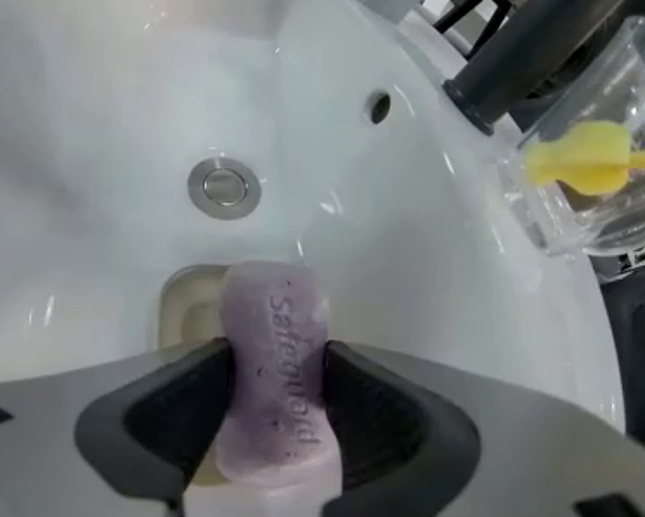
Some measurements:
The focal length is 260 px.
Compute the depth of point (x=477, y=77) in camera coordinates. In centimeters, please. About 12.8 centimeters.
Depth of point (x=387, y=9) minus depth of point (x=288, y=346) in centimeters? About 8.4 centimeters.
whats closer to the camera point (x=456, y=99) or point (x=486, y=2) Point (x=456, y=99).
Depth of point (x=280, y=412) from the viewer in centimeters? About 9.5 centimeters.
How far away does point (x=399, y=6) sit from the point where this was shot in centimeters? About 17.3 centimeters.
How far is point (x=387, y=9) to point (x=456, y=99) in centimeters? About 13.5 centimeters.
